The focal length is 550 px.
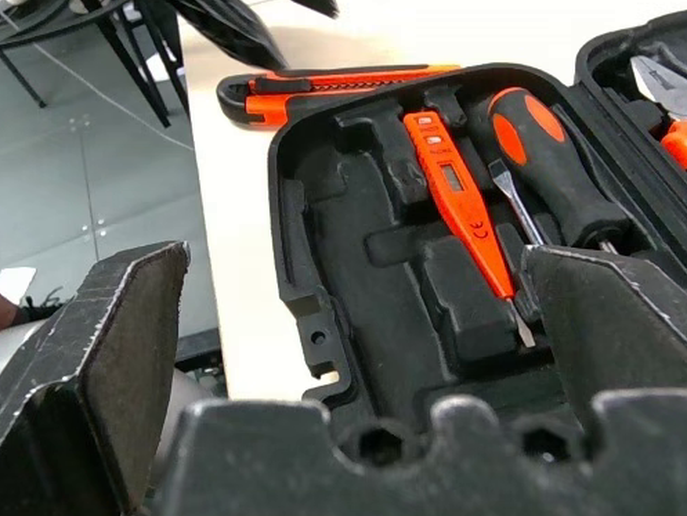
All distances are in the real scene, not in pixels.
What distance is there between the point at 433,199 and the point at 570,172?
0.055 metres

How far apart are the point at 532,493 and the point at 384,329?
0.543 ft

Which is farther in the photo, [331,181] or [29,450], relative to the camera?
[331,181]

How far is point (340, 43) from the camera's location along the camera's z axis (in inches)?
13.34

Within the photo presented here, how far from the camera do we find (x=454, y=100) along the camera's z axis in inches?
10.27

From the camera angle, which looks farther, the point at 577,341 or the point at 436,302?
the point at 436,302

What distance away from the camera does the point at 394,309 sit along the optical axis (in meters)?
0.218

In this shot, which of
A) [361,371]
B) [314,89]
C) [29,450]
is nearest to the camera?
[29,450]

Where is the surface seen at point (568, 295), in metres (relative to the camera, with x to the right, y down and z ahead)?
(0.036, 0.006, 0.089)

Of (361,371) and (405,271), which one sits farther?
(405,271)

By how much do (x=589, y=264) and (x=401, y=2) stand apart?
327 millimetres

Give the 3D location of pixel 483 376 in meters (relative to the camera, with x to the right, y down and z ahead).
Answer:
(0.049, 0.041, 0.196)

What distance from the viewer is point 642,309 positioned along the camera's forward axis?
0.070 meters

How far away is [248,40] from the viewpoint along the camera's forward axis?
0.931 ft

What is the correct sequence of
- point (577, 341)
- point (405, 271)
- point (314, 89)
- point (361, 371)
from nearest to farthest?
point (577, 341) < point (361, 371) < point (405, 271) < point (314, 89)

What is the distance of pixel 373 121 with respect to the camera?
258 millimetres

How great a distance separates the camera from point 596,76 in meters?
0.263

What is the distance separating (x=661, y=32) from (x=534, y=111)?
8.6 centimetres

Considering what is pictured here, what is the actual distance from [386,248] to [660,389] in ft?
0.561

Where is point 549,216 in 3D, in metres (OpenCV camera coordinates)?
(0.081, -0.017, 0.220)

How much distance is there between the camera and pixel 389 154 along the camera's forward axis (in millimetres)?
245

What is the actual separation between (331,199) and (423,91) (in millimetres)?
70

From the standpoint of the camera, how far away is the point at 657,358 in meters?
0.067
